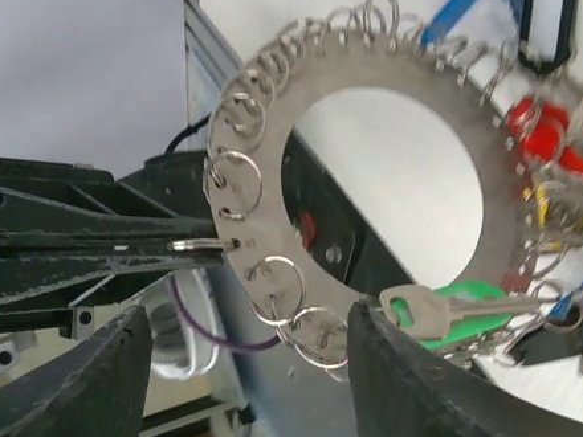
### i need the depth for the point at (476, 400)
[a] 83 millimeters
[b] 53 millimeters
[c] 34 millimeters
[a] 83 millimeters

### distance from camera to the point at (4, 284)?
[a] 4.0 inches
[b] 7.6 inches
[b] 7.6 inches

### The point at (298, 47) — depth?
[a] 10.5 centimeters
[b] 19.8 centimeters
[b] 19.8 centimeters

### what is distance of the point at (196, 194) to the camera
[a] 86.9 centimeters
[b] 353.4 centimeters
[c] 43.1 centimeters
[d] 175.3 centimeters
[c] 43.1 centimeters

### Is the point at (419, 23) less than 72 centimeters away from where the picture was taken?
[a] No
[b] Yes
[b] Yes

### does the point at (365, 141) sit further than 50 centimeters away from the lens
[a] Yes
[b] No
[b] No

